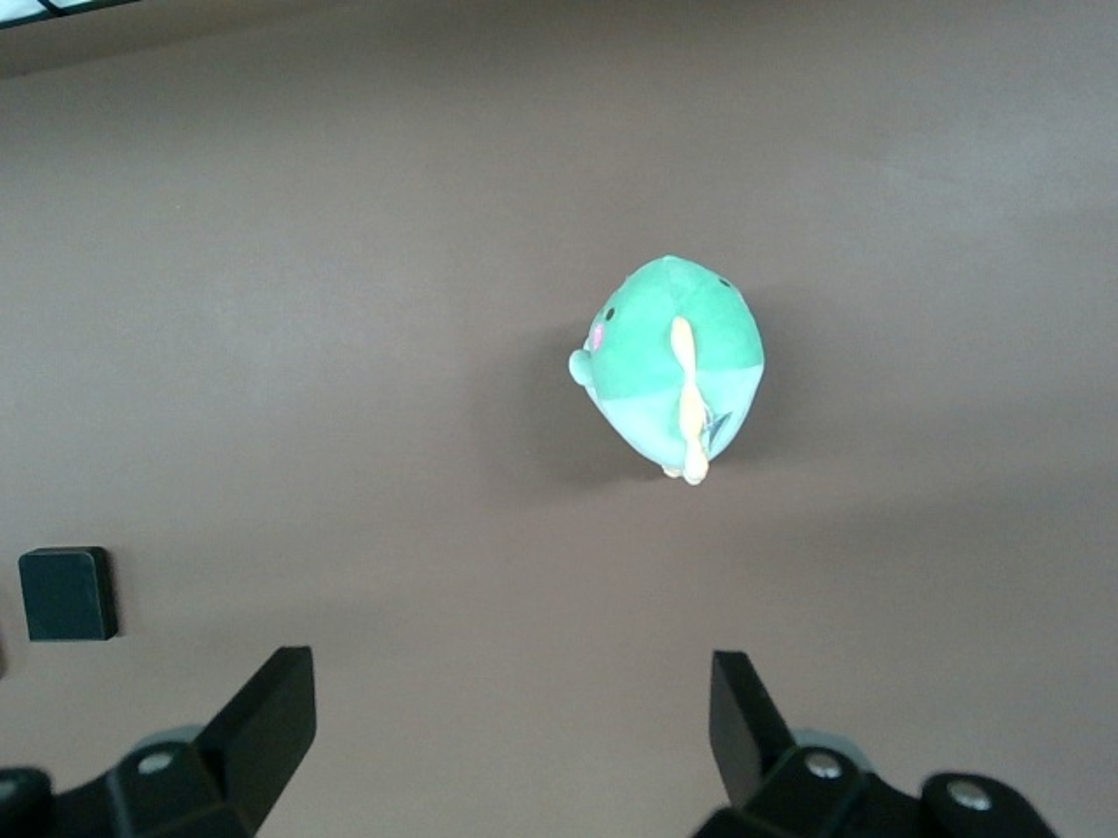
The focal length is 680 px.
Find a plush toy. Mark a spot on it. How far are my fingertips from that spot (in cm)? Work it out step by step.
Where the fingertips would meet: at (518, 667), depth ≈ 16.4 cm
Plush toy: at (669, 365), depth ≈ 37.2 cm
Ahead = object depth − fingertip depth = 37.2 − 16.4 = 20.8 cm
Right of the fingertips ≈ 6.9 cm
Down from the fingertips ≈ -9.0 cm
Distance = √(ahead² + right² + down²) = √(20.8² + 6.9² + (-9.0)²) = 23.7 cm
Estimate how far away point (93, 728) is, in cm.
62.9
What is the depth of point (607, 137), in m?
0.53
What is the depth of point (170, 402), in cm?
58.6
